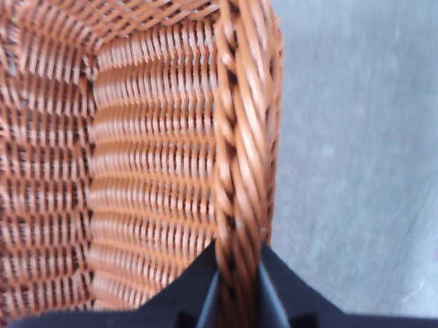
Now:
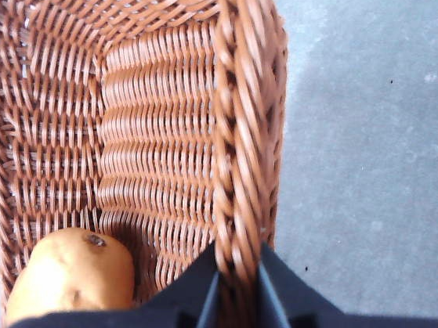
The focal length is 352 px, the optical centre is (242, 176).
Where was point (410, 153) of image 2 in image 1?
[362, 68]
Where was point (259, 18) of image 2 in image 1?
moved
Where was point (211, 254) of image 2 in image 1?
on the gripper
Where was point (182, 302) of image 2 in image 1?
on the gripper
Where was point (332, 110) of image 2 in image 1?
hidden
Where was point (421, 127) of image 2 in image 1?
[374, 37]
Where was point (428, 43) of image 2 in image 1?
out of view
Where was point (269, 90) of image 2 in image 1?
moved
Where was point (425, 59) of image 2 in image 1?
out of view
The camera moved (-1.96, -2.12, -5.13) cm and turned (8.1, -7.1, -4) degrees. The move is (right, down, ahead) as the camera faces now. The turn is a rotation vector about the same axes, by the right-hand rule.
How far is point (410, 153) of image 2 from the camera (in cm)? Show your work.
Same point in image 1: (362, 68)
Lens distortion: small
With the camera's turn undone = (362, 68) rotated by (-8.1, 7.1, 4) degrees = (414, 127)
Parallax in y = 127 - 153 = -26 px
Pixels from centre = 127 - 176 = -49 px
Depth = (focal length × move down - pixels from centre × move ahead) / parallax = (352 × (-2.12) - (-49) × (-5.13)) / (-26) = (-746.24 - 251.37) / (-26) = -997.61 / (-26) = 38.4 cm
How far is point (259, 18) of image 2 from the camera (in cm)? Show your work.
Same point in image 1: it moved, so can't triangulate
Depth by eye ≈ 10.3 cm
